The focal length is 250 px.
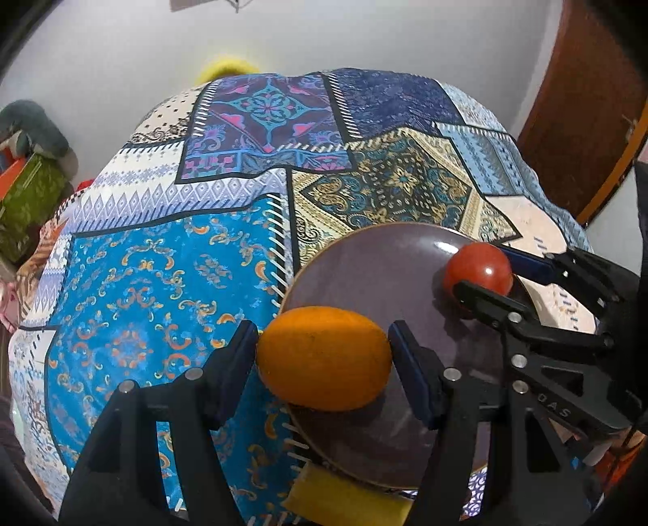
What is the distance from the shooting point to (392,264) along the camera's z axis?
18.4 cm

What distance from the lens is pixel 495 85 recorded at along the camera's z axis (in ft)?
3.450

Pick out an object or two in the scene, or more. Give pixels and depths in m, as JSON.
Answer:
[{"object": "dark plate", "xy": [365, 263], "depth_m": 0.185}]

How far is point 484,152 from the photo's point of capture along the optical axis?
11.57 inches

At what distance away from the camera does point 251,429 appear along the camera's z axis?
0.116 metres

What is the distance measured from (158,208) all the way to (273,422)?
219 millimetres

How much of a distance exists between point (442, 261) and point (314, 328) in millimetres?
131

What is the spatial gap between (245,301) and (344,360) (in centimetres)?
9.2

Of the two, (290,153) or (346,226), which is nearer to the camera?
(346,226)

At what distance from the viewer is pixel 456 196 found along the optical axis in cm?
25.4

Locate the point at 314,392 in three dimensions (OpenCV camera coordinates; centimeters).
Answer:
(-0.4, 5.4, 9.2)

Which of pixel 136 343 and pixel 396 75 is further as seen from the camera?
pixel 396 75

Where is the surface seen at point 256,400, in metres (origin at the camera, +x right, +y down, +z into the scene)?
(-0.040, 0.081, 0.126)

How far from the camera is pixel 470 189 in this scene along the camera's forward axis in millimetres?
264

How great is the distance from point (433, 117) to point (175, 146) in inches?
14.10

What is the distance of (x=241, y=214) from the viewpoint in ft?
0.699

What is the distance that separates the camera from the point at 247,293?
16.3cm

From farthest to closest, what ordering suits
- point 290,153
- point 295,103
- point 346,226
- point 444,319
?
point 295,103, point 290,153, point 346,226, point 444,319
